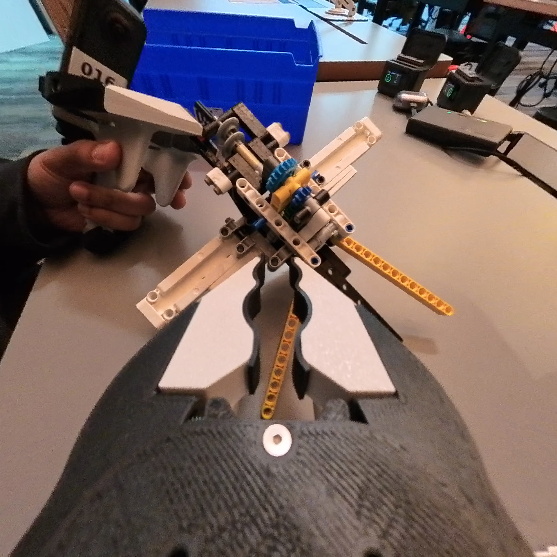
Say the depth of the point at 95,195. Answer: approx. 184 mm
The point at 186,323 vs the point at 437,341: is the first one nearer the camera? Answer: yes
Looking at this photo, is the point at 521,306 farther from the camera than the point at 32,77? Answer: no
